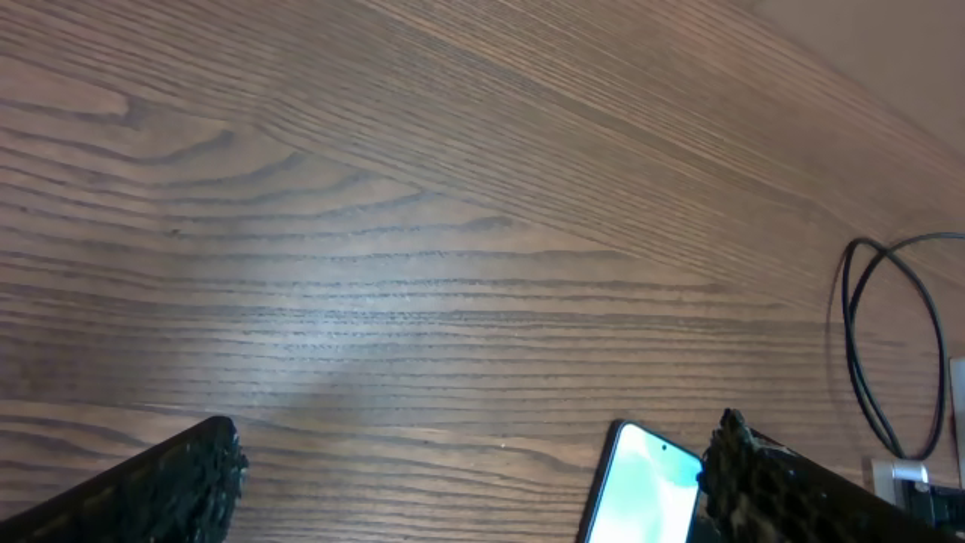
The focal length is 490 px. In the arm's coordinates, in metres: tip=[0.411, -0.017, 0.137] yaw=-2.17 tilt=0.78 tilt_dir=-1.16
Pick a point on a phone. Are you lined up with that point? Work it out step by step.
Phone: at (641, 504)
Where the gripper would land, going straight down: (332, 397)
Offset right in the image ≈ 0.177 m
Offset up in the image ≈ -0.064 m
Image right, in the arm's axes = (cos(yaw), sin(yaw)) = (cos(-2.17), sin(-2.17)) = (-0.564, -0.826)
Image up, in the arm's axes = (-sin(yaw), cos(yaw)) = (0.826, -0.564)
Move = offset right × image right + offset up × image up = 0.177 × (-0.564, -0.826) + (-0.064) × (0.826, -0.564) = (-0.153, -0.110) m
Goal = tip + move = (0.411, -0.017) + (-0.153, -0.110) = (0.258, -0.127) m
Distance to move = √((-0.153)² + (-0.110)²) = 0.188 m
Lined up (within 0.02 m)? 0.188 ≥ 0.02, so no
